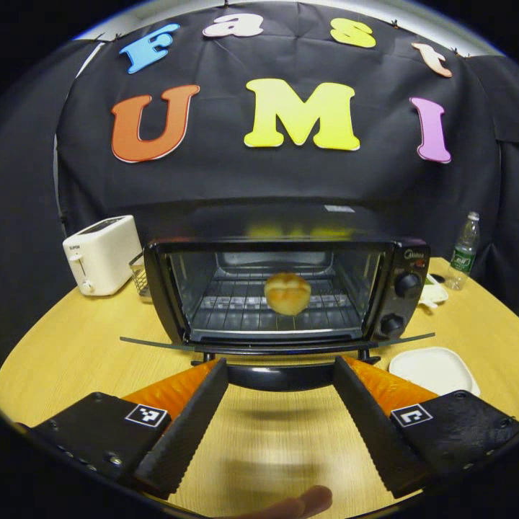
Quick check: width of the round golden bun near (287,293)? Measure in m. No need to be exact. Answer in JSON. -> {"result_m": 0.06}
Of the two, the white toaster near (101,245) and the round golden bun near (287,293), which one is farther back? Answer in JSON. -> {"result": "white toaster"}
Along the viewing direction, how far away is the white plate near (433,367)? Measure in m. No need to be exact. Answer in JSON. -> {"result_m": 0.25}
